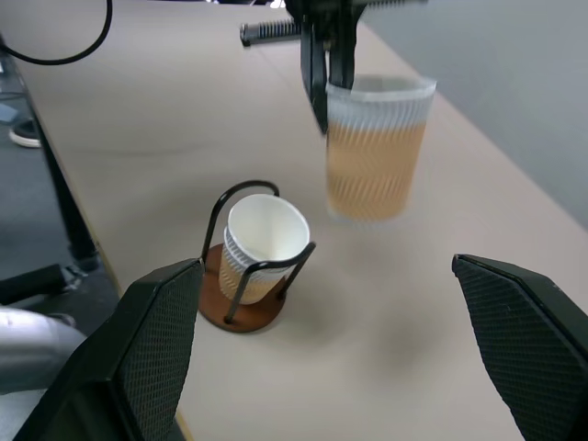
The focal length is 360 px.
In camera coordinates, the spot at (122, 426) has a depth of 0.061 m.
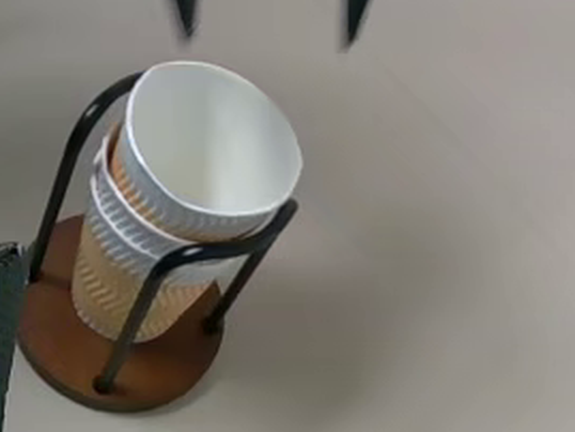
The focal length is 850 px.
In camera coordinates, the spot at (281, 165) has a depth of 0.315 m.
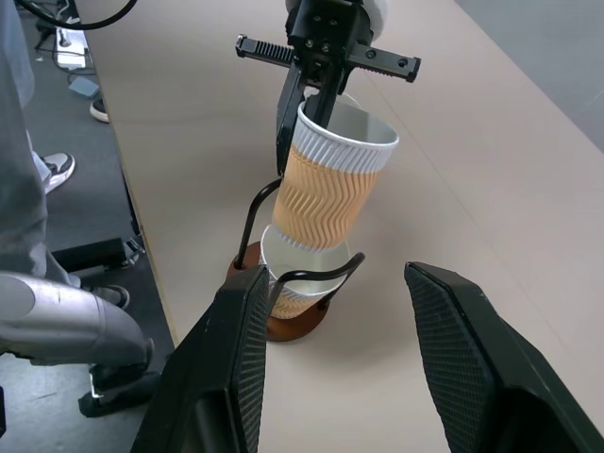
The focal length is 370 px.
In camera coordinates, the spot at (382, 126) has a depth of 0.254 m.
